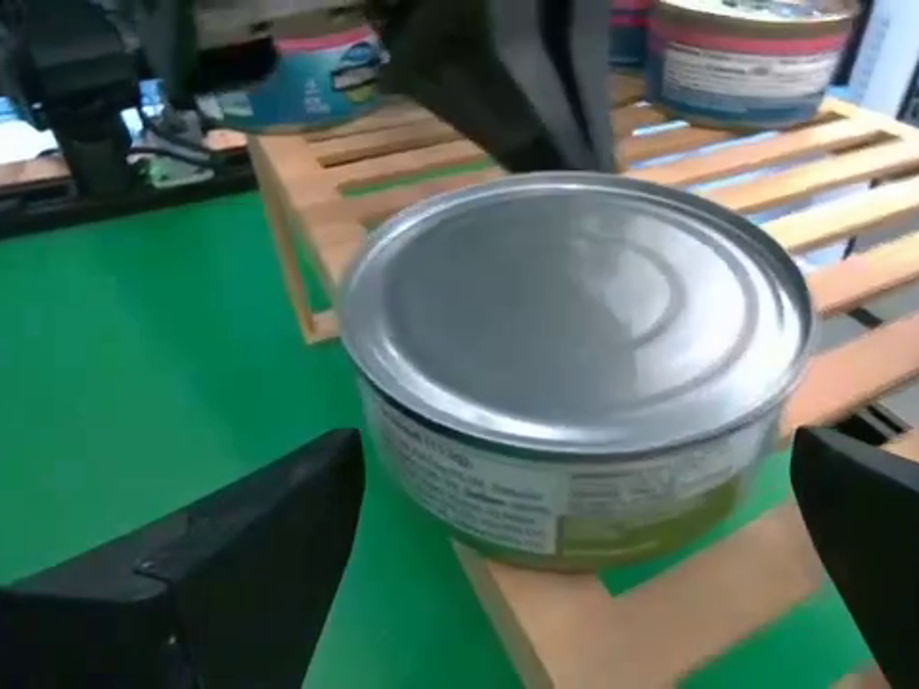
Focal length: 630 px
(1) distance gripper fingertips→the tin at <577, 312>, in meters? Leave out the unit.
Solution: 0.025
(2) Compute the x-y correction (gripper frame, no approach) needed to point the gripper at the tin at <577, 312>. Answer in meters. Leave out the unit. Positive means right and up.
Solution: [-0.001, 0.022]
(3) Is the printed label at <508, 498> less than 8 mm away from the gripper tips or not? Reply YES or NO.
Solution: NO
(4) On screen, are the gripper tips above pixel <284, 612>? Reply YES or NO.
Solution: YES
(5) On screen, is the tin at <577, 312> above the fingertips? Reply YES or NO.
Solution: YES
